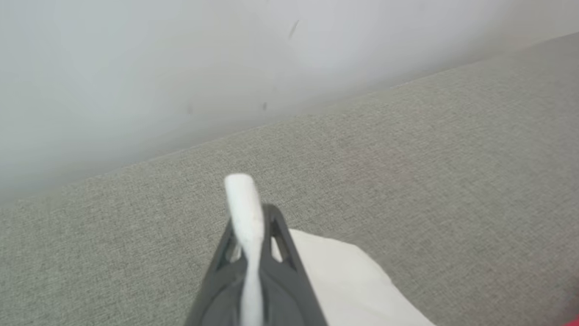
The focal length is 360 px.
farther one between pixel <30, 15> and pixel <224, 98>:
Pixel <224, 98>.
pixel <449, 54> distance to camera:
22.3 in.
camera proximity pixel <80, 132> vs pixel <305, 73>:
Pixel <80, 132>.
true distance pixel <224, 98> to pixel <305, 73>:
4.2 in.
